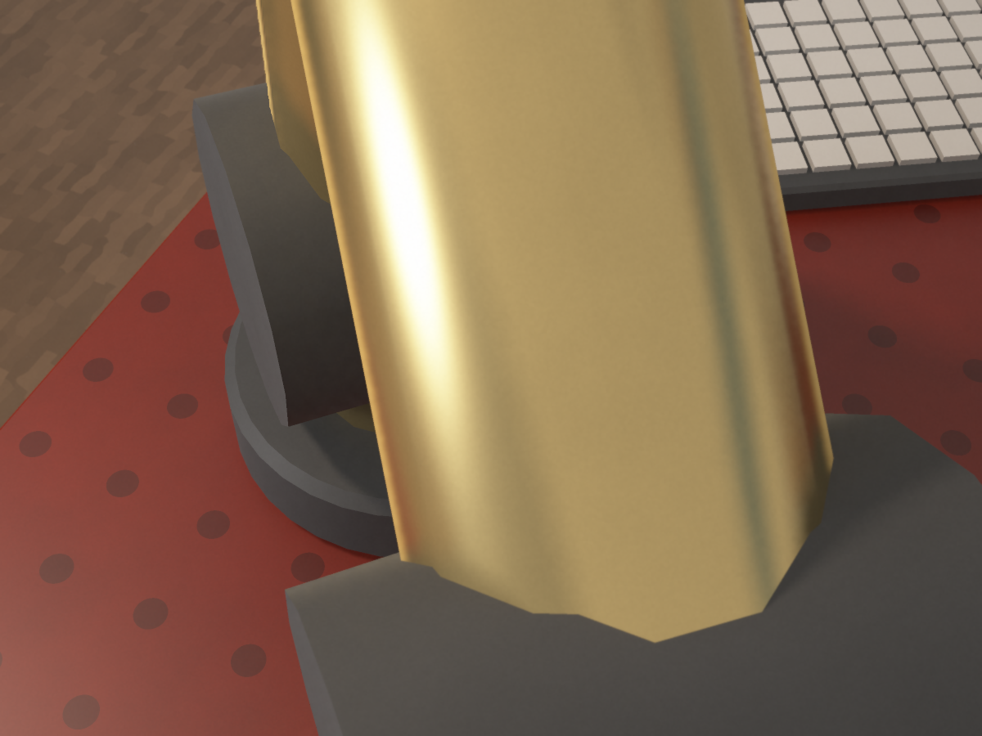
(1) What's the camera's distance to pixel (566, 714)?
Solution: about 18.0 centimeters
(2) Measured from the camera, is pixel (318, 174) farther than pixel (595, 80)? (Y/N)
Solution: Y
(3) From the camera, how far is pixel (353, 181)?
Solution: about 20.6 centimeters
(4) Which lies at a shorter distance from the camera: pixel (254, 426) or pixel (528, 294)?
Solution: pixel (528, 294)
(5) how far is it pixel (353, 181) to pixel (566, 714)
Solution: about 9.0 centimeters
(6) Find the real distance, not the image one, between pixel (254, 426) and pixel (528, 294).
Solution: about 24.9 centimeters
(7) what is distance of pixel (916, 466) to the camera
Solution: about 21.1 centimeters
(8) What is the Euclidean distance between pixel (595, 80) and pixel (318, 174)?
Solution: about 15.4 centimeters
